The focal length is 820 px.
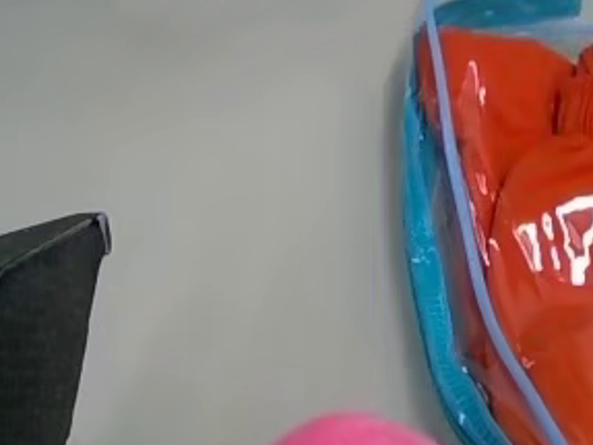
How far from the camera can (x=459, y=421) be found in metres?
0.210

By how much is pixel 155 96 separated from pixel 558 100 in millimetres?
163

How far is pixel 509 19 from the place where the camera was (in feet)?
1.124

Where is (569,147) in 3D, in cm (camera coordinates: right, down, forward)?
(9.3, -2.6, 27.3)

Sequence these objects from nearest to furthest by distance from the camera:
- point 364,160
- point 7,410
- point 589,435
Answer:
point 7,410
point 589,435
point 364,160

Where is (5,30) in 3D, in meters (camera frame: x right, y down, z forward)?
(-0.135, -0.090, 0.385)

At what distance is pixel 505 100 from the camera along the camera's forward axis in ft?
0.947

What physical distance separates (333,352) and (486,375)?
5.3 cm

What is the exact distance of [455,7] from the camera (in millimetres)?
326

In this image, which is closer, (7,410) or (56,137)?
(7,410)

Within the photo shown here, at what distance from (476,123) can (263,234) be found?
83mm

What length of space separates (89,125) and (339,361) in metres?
0.152

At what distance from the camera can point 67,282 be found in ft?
0.303

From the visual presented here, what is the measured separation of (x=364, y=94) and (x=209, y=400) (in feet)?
0.495

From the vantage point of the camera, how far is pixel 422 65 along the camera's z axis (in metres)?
0.290

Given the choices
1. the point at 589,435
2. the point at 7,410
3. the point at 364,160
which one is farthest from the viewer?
the point at 364,160

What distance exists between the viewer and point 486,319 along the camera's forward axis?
0.218m

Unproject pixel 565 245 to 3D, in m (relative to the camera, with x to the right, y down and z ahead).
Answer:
(0.084, 0.007, 0.250)

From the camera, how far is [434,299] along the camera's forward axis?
0.760 ft

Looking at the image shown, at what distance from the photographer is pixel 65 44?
376 millimetres

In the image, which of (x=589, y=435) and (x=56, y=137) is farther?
(x=56, y=137)

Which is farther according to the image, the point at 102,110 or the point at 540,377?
the point at 102,110

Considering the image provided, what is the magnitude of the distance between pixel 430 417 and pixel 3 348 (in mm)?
177
